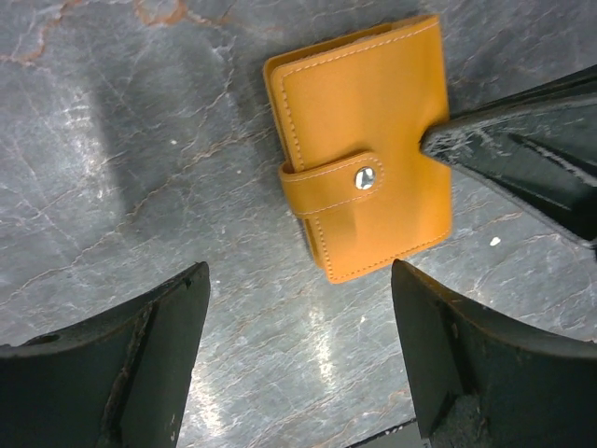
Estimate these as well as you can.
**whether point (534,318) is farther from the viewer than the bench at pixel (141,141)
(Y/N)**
Y

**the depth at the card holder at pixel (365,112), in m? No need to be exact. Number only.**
0.15

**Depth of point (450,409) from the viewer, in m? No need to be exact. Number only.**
0.09

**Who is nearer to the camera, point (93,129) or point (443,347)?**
point (443,347)

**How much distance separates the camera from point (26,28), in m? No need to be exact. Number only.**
0.12

